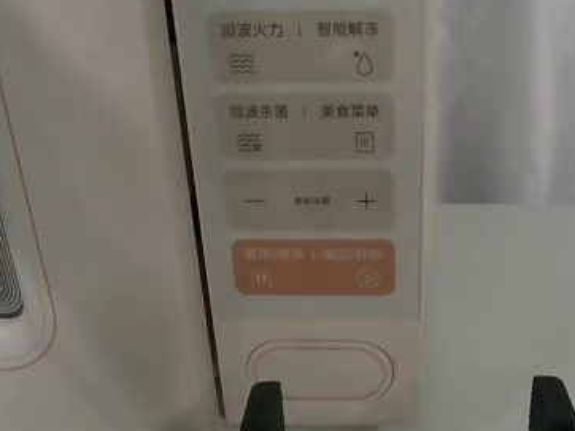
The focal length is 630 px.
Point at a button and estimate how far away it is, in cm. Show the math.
Position in the image: (323, 369)
Opposite edges: (246, 370), (393, 370)
Size in pixels = 393 - 246 = 147 px
Real size ~ 5.8 cm
Distance from the camera = focal length * real size / size in pixels = 630 * 5.8 / 147 = 24.9 cm
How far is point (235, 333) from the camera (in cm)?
23.9
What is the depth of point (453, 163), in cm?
57.6
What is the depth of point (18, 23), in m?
0.199
